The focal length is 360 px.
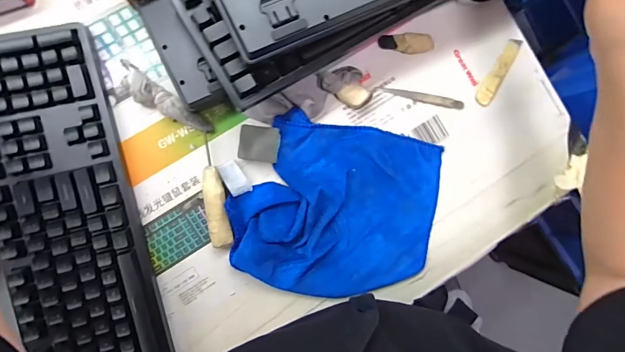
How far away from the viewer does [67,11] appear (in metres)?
0.403

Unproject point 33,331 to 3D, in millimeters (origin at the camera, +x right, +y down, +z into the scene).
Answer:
(-284, 159, 370)

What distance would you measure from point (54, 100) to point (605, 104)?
538mm

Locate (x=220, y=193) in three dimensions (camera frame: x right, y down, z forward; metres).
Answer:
(-0.102, 0.019, 0.404)

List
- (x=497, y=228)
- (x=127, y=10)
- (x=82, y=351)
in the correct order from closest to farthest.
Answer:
(x=82, y=351)
(x=127, y=10)
(x=497, y=228)

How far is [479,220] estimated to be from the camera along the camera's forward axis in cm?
46.8

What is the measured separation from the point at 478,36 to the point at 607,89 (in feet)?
0.612

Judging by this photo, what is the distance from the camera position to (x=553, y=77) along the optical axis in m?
0.493

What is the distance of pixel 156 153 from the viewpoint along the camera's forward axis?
41.9 centimetres

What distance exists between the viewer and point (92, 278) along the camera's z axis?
0.378 meters

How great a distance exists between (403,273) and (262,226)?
183 millimetres

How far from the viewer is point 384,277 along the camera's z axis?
1.461 ft

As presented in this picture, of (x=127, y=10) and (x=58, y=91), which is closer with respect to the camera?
(x=58, y=91)

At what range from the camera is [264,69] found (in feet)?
1.189

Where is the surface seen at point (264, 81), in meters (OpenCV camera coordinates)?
(-0.048, -0.095, 0.369)

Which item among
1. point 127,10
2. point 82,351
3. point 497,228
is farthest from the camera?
point 497,228

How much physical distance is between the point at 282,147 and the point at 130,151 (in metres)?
0.173

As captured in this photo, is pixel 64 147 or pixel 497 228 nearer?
pixel 64 147

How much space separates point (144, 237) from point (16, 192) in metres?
0.131

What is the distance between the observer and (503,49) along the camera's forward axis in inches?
18.81

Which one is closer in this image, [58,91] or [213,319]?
[58,91]

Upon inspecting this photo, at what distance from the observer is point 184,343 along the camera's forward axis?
1.367 feet

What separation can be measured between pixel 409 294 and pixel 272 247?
0.593ft
